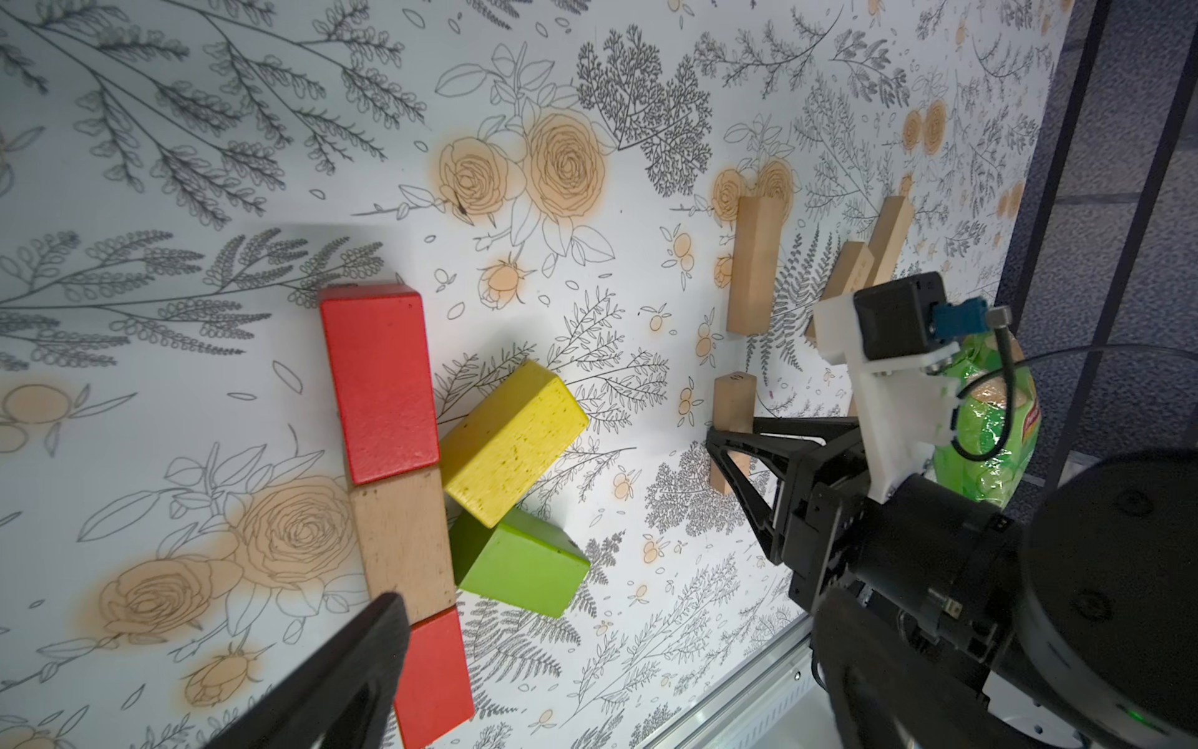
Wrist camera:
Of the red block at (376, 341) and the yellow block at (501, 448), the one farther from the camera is the yellow block.
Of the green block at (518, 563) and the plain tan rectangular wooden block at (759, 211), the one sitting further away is the plain tan rectangular wooden block.
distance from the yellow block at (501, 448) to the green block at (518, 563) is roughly 0.053 metres
